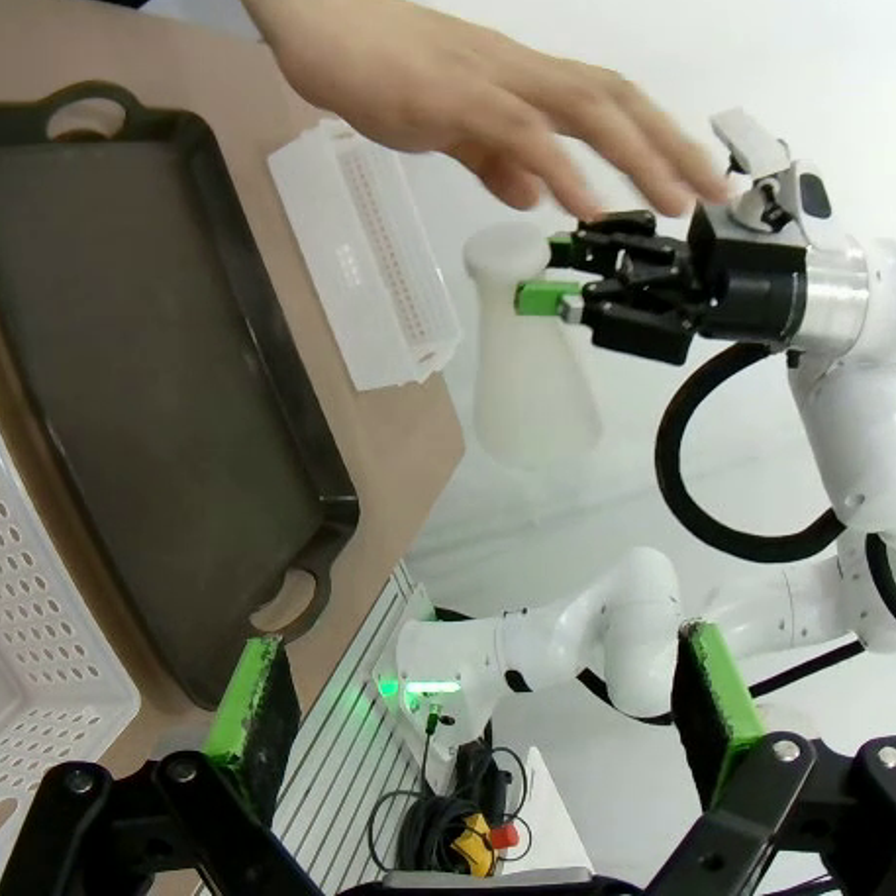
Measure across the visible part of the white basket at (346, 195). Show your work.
Physical size ≈ 27.7 cm
Opposite edges: (319, 124), (415, 381)
Apparent size = √((415 - 319)² + (381 - 124)²) = 274 px
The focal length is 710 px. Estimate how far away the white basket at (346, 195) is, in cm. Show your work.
Depth = focal length · physical size / apparent size = 710 · 27.7 / 274 = 71.8 cm
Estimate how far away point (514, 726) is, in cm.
212.5
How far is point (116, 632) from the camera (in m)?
0.37
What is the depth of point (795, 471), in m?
1.83
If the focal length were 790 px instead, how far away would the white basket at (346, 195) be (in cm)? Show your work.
Depth = focal length · physical size / apparent size = 790 · 27.7 / 274 = 79.9 cm
